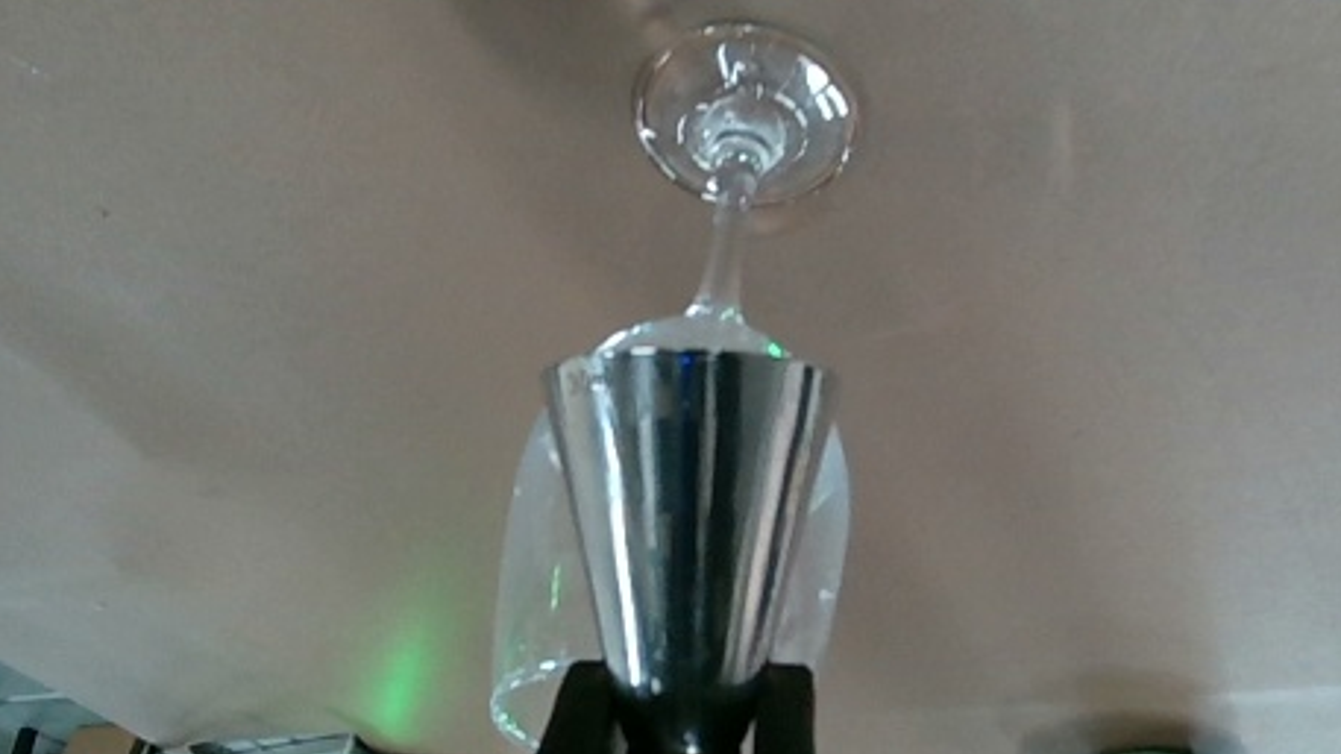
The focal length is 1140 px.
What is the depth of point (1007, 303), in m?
0.40
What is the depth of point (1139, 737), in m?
0.68
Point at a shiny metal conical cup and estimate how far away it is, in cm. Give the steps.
Position in the image: (685, 447)
Edges: (677, 749), (690, 353)
Span in the image = sqrt((690 - 677)^2 + (749 - 353)^2) = 396 px
Real span ≈ 4.9 cm
Distance from the camera = focal length * real span / span in the image = 1140 * 4.9 / 396 = 14.1 cm
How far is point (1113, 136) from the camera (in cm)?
34.3
